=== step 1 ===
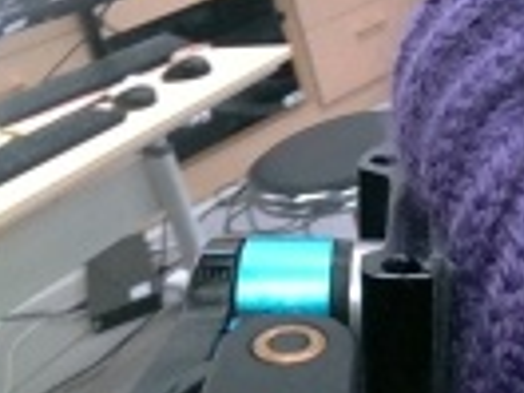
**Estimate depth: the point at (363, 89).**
The depth is 3.16 meters.

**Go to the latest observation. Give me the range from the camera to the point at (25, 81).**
The point at (25, 81) sits about 2.47 meters away.

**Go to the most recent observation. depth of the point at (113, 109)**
Maybe 1.65 meters.

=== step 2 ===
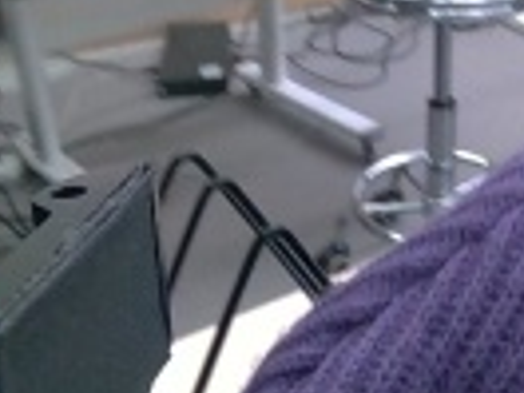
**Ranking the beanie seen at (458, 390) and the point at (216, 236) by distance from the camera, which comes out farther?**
My answer is the point at (216, 236).

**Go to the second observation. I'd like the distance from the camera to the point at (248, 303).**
1.58 meters or so.

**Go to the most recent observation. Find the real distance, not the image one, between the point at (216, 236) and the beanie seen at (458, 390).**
Just about 1.59 meters.

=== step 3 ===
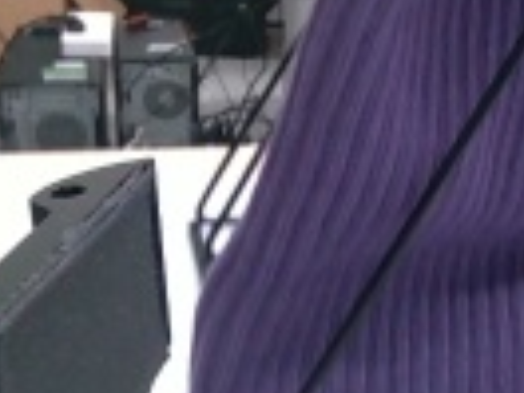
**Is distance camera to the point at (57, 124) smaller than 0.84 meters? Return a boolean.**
false

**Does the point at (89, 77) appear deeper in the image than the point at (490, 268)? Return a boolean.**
true

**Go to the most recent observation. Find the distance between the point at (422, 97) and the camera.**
Around 0.21 meters.

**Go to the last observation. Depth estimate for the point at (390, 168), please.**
Its depth is about 0.21 meters.

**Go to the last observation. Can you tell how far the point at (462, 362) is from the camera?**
Somewhere near 0.25 meters.

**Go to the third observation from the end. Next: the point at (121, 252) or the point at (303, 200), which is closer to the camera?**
The point at (303, 200) is closer to the camera.

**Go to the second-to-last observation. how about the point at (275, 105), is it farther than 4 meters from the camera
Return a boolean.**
false

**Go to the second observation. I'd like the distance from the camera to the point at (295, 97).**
It's 2.09 meters away.

